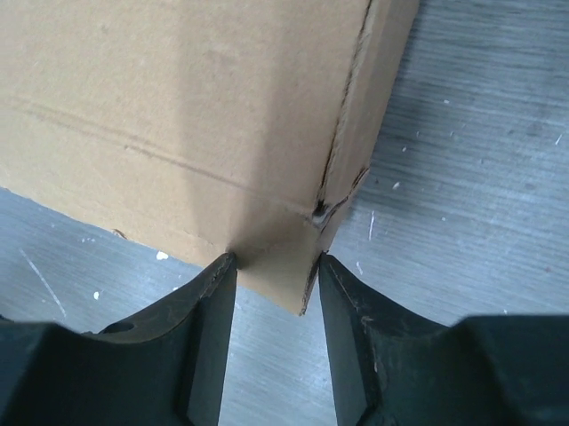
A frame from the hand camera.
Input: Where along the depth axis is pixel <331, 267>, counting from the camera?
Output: The distance from the camera to pixel <331, 267> is 122 mm.
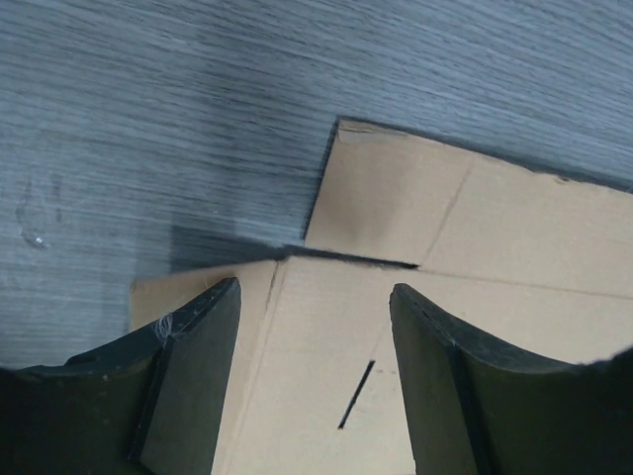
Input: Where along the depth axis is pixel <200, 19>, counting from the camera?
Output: The distance from the camera to pixel <200, 19> is 118 mm.
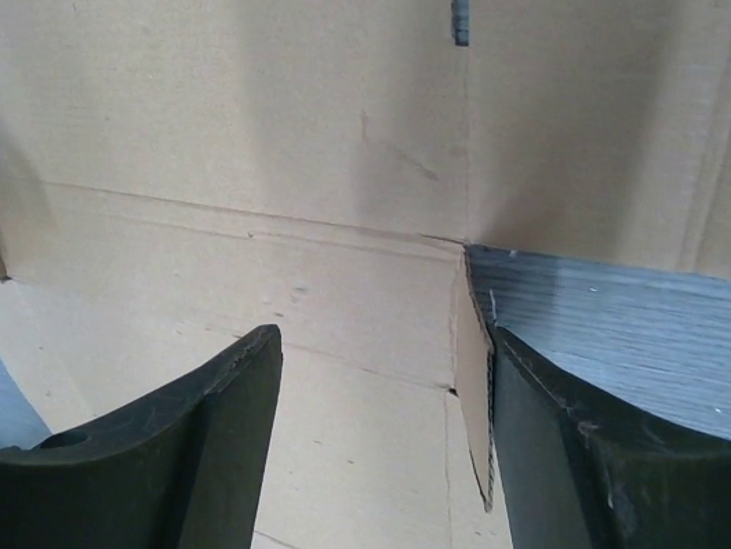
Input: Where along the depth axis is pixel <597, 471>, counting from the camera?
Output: The distance from the camera to pixel <597, 471> is 68 mm.
